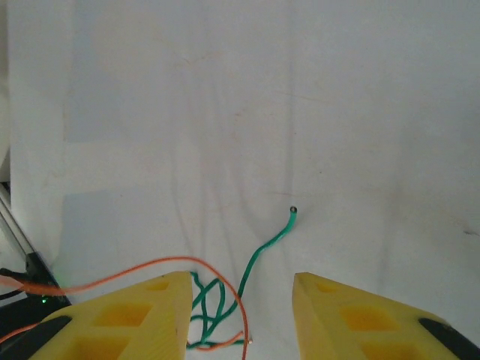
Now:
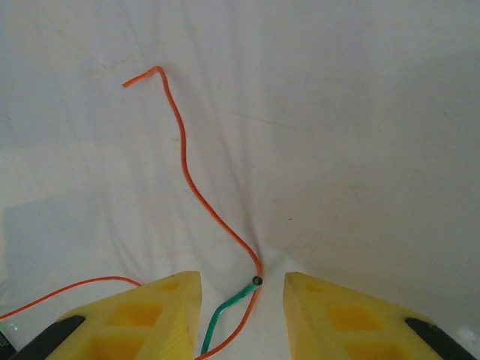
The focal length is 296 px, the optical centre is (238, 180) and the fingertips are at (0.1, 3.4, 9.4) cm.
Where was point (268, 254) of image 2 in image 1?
[302, 201]
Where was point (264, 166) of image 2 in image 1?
[303, 133]
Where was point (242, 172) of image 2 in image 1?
[286, 138]
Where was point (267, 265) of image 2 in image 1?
[300, 210]
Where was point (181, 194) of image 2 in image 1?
[236, 157]
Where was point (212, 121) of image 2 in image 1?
[266, 99]
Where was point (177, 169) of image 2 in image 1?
[235, 137]
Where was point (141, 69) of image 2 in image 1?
[216, 63]
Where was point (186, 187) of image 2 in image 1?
[240, 151]
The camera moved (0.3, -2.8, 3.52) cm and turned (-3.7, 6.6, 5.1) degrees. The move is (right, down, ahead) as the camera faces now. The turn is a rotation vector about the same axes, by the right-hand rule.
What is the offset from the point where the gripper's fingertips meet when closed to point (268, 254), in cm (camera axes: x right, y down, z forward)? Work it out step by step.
Match in image 1: (302, 201)
Lens distortion: small
With the camera's turn undone = (302, 201) rotated by (3.7, -6.6, -5.1) degrees = (268, 177)
Disparity in y = 177 - 254 = -77 px
Pixels from centre = 177 - 180 = -3 px
Depth = (focal length × move down - pixels from centre × move ahead) / disparity = (296 × (-2.8) - (-3) × 3.52) / (-77) = (-828.8 - (-10.56)) / (-77) = -818.24 / (-77) = 10.6 cm
Right of the camera = (x - centre x) × depth / focal length = (268 - 238) × 10.6 / 296 = 1.1 cm
Down from the camera = (y - centre y) × depth / focal length = (254 - 180) × 10.6 / 296 = 2.6 cm
From the fingertips = (right, down, depth) - fingertips = (1.1, 2.6, 10.6) - (0.1, 3.4, 9.4) = (1.0, -0.8, 1.2) cm
Is that point where the fingertips would close? maybe
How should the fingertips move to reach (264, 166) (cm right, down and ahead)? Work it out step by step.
Match in image 1: (303, 133)
Lens distortion: small
With the camera's turn undone = (303, 133) rotated by (3.7, -6.6, -5.1) degrees = (263, 110)
Disparity in y = 110 - 166 = -56 px
Pixels from centre = 110 - 180 = -70 px
Depth = (focal length × move down - pixels from centre × move ahead) / disparity = (296 × (-2.8) - (-70) × 3.52) / (-56) = (-828.8 - (-246.4)) / (-56) = -582.4 / (-56) = 10.4 cm
Right of the camera = (x - centre x) × depth / focal length = (264 - 238) × 10.4 / 296 = 0.9 cm
Down from the camera = (y - centre y) × depth / focal length = (166 - 180) × 10.4 / 296 = -0.5 cm
From the fingertips = (right, down, depth) - fingertips = (0.9, -0.5, 10.4) - (0.1, 3.4, 9.4) = (0.8, -3.9, 1.0) cm
Is that point where the fingertips would close? no
